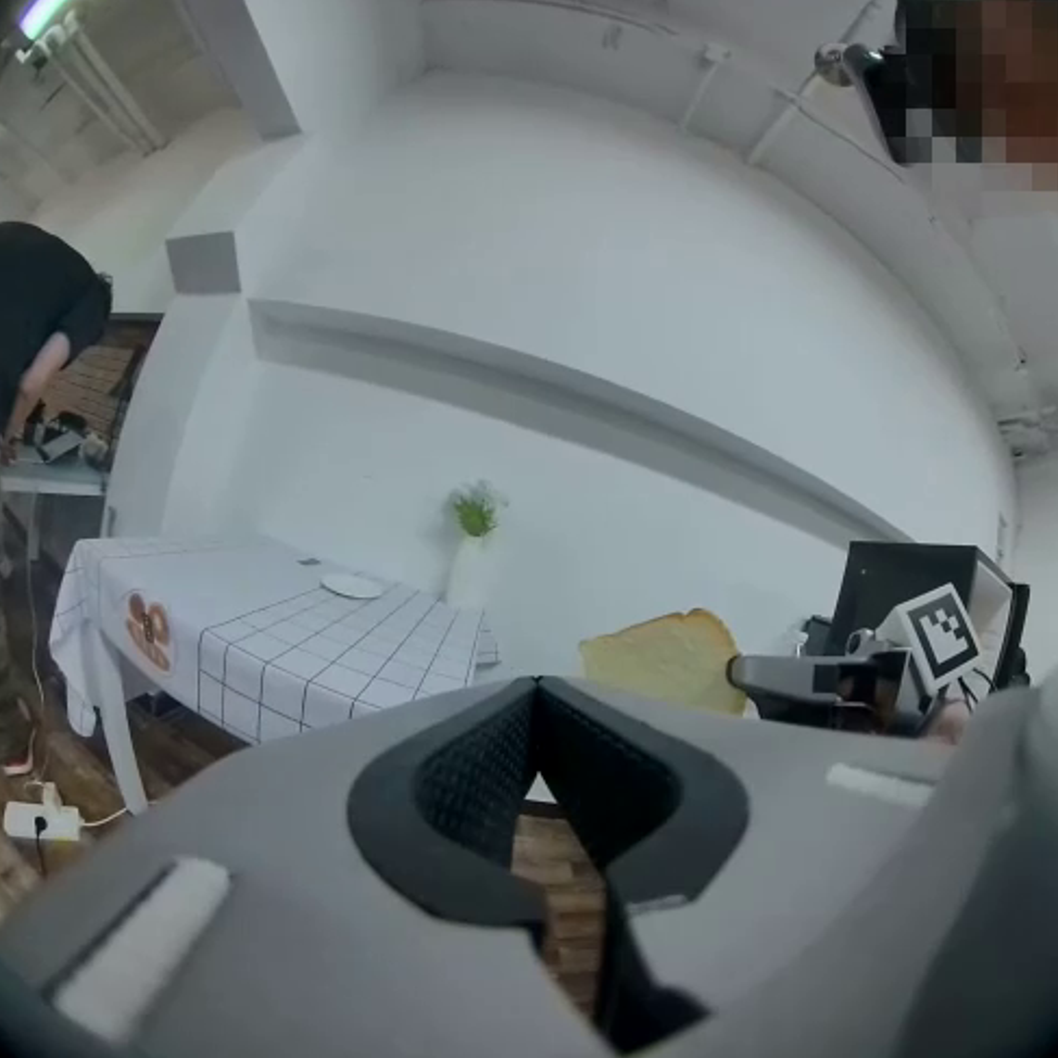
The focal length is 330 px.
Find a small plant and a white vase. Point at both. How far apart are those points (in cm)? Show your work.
Small plant: pixel (474, 507), depth ≈ 85.6 cm
White vase: pixel (470, 576), depth ≈ 89.1 cm
Difference across the image ≈ 19.3 cm
Depth difference = 89.1 − 85.6 = 3.5 cm
Distance = √(difference across the image² + depth difference²) = √(19.3² + 3.5²) = 19.6 cm
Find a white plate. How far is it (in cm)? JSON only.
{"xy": [344, 583], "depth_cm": 74.5}
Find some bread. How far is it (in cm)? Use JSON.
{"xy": [672, 657], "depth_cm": 24.8}
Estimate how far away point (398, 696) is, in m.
0.418
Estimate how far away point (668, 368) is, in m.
0.866
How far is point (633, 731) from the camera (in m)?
0.072
